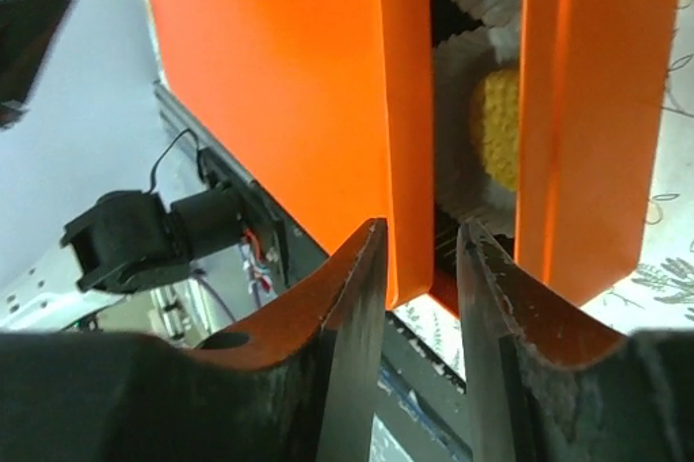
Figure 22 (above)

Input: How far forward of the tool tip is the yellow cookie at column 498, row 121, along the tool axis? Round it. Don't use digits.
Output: Seven centimetres.
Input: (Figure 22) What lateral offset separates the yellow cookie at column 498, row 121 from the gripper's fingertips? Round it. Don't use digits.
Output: Three centimetres to the right.
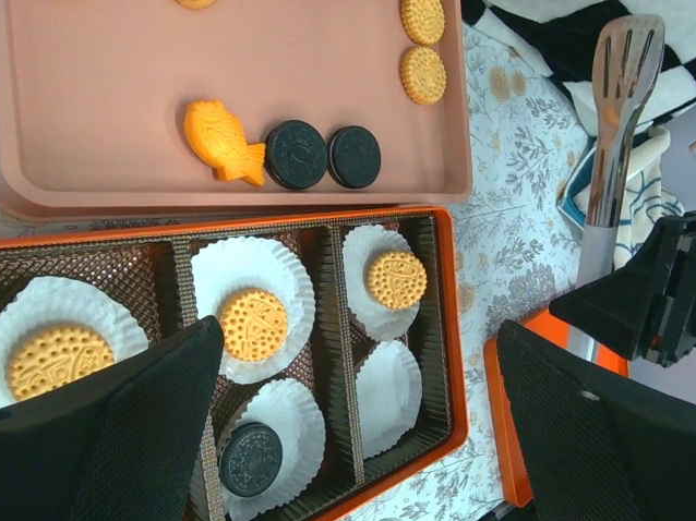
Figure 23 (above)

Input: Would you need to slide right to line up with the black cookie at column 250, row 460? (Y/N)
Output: N.
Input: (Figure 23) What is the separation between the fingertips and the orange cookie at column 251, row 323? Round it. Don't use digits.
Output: Eighteen centimetres.
